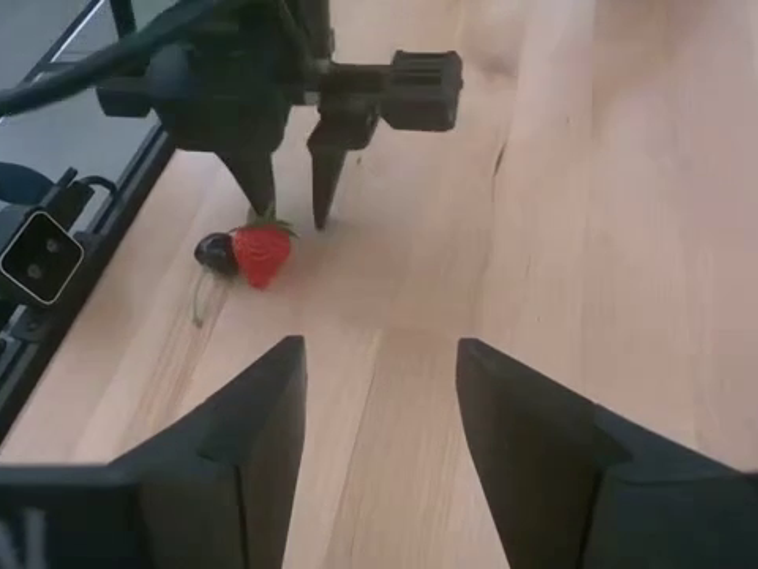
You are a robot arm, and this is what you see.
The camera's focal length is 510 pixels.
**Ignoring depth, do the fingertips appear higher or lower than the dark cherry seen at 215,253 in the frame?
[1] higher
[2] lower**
2

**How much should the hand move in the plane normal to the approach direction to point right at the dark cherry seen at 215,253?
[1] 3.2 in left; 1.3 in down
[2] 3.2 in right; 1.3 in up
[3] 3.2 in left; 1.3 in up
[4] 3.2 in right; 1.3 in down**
1

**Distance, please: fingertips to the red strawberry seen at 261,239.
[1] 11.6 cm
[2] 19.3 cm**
2

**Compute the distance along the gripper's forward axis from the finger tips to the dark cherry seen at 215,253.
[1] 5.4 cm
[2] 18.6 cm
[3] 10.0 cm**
2

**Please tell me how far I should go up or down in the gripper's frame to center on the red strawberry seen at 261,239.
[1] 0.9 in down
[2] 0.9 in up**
1

